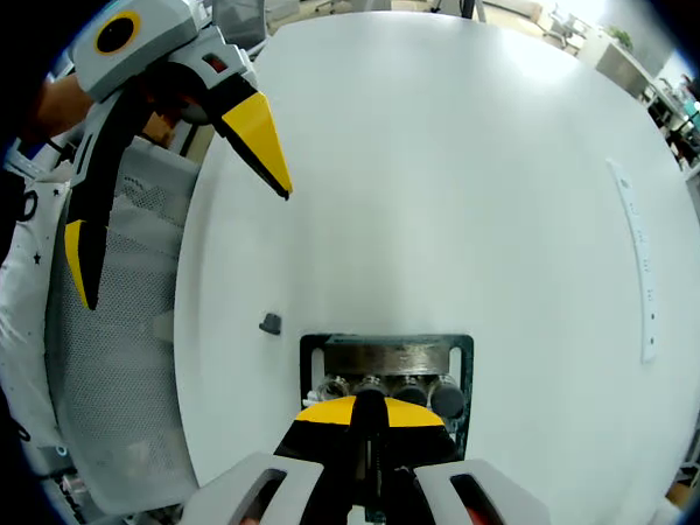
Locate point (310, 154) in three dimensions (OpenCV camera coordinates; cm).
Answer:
(-4.1, -11.2, 23.7)

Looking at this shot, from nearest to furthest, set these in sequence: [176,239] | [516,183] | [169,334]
[516,183] → [169,334] → [176,239]

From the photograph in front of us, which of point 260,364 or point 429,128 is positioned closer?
point 260,364

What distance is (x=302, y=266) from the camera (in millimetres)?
208

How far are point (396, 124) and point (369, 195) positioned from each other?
96mm

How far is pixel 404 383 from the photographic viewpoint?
127mm

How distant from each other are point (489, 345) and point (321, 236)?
0.17m

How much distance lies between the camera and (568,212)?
18.5 cm

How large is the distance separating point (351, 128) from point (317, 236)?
12.7cm

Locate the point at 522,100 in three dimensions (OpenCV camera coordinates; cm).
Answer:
(23.4, -23.5, 22.8)

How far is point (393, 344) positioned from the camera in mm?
143

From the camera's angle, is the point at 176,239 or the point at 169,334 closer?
the point at 169,334

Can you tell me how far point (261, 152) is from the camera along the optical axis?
110 millimetres

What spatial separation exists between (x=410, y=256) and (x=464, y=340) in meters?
0.08

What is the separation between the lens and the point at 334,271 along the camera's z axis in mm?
203

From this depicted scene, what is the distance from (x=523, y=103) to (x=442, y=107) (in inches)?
5.40

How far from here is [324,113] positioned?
251 mm

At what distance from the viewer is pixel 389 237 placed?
0.20 meters

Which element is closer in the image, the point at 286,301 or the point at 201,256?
the point at 286,301

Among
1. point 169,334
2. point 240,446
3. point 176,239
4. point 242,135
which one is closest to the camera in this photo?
point 242,135

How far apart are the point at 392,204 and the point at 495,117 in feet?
0.61

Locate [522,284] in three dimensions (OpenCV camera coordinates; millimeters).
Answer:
(149, 16, 178)

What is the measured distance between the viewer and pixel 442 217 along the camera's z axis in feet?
0.66
